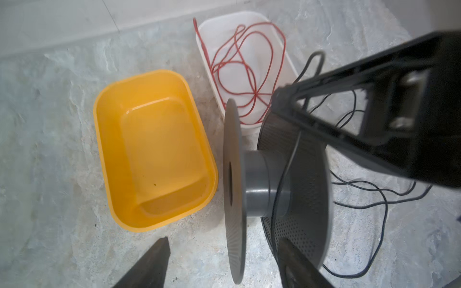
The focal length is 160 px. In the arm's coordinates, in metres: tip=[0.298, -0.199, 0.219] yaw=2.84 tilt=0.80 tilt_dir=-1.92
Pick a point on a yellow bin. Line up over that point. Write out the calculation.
Yellow bin: pixel (159, 164)
Where the gripper would land: (215, 224)
Gap right in the image ≈ -0.108 m
Gap up in the image ≈ 0.101 m
Image right, in the arm's axes = (cos(yaw), sin(yaw)) = (cos(2.84), sin(2.84)) = (-0.955, 0.297)
Image up, in the arm's axes = (-sin(yaw), cos(yaw)) = (-0.297, -0.955)
Move = gap right × image right + gap up × image up = -0.108 × (-0.955, 0.297) + 0.101 × (-0.297, -0.955) = (0.073, -0.129) m
Target = tip + move = (0.298, -0.199) + (0.073, -0.129) = (0.371, -0.328) m
Distance to move = √(0.073² + (-0.129)²) = 0.148 m
Lined up before moving (within 0.02 m)? 0.148 ≥ 0.02, so no
